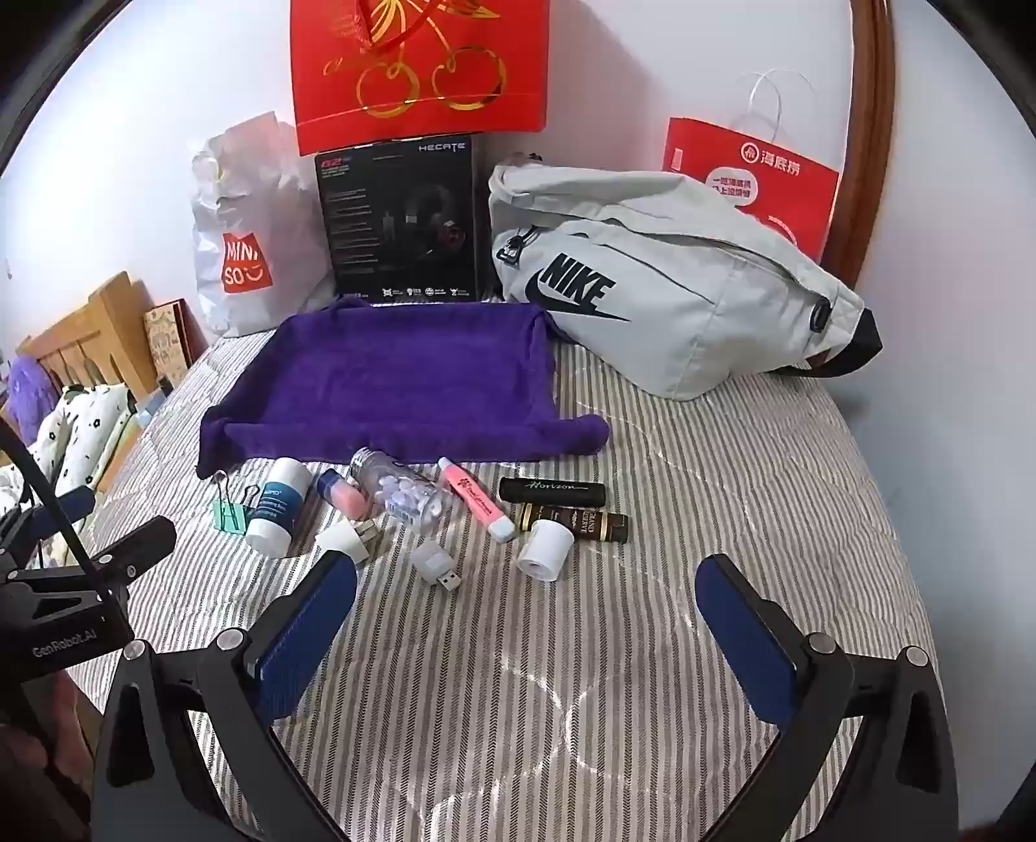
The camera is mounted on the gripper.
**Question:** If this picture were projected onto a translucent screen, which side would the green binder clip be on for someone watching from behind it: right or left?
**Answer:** right

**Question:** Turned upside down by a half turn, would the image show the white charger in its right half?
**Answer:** yes

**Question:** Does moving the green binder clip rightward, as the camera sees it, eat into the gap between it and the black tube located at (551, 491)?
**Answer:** yes

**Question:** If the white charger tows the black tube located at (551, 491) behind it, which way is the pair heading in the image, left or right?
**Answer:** left

